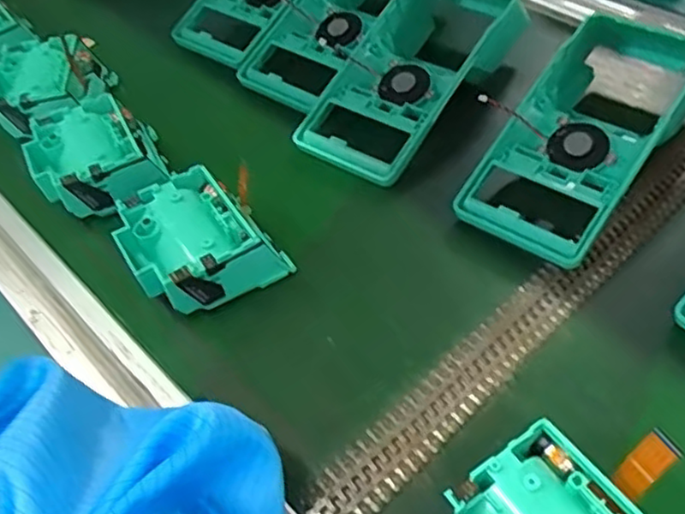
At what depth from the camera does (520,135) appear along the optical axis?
419mm

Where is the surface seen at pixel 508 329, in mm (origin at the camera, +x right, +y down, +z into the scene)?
(85, 37, 351)

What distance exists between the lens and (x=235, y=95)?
22.59 inches

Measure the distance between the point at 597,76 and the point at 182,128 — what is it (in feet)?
1.07

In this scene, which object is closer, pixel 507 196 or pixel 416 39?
pixel 507 196

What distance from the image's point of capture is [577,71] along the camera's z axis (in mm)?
453

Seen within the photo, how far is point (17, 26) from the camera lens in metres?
0.56

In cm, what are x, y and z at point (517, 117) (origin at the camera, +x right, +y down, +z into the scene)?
(10.8, -8.5, 41.9)

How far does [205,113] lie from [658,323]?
0.39 meters

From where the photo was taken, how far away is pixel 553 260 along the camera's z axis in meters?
0.37

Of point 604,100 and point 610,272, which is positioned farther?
point 604,100

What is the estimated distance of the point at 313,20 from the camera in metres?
0.54

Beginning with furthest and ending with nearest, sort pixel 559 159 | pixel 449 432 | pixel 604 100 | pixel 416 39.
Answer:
pixel 416 39 → pixel 604 100 → pixel 559 159 → pixel 449 432

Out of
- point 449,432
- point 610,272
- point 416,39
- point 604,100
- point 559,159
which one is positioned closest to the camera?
point 449,432

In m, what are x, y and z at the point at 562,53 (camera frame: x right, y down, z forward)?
(0.139, -0.129, 0.431)

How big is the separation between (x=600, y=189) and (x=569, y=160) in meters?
0.03

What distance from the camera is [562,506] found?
25.9cm

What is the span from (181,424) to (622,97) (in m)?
0.37

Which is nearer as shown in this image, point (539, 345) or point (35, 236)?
point (539, 345)

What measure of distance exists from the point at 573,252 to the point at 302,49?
10.44 inches

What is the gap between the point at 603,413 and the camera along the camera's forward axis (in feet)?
1.03

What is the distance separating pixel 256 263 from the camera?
36.8 centimetres
